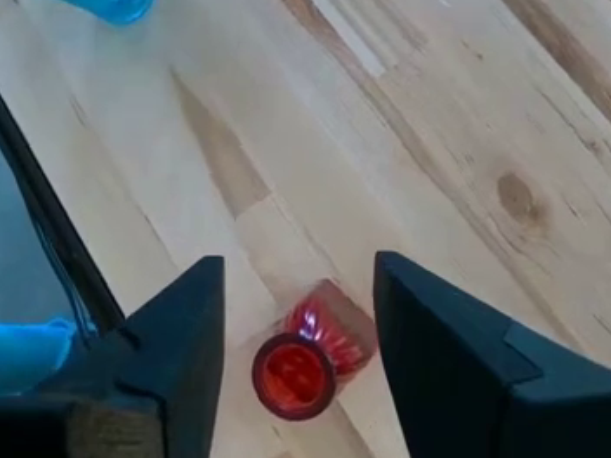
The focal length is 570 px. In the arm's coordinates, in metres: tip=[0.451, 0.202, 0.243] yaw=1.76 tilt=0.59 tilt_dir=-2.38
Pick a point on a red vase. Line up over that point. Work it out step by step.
Red vase: at (301, 359)
Where the gripper would land: (405, 260)
Offset right in the picture: about -0.038 m
Offset up in the picture: about -0.042 m
Picture right, in the arm's axes = (cos(yaw), sin(yaw)) = (cos(1.76), sin(1.76)) = (-0.188, 0.982)
Picture up, in the arm's axes = (-sin(yaw), cos(yaw)) = (-0.982, -0.188)
Move = offset right * picture right + offset up * picture up = -0.038 * (-0.188, 0.982) + (-0.042) * (-0.982, -0.188) = (0.048, -0.029) m
New position = tip + move = (0.451, 0.202) + (0.048, -0.029) = (0.499, 0.173) m
Length of the move = sqrt(0.048^2 + (-0.029)^2) = 0.056 m
Lined up to begin with (within 0.02 m)? 0.056 >= 0.02, so no
